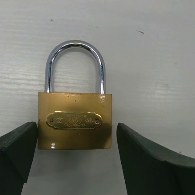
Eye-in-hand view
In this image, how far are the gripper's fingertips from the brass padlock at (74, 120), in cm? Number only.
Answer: 0.7
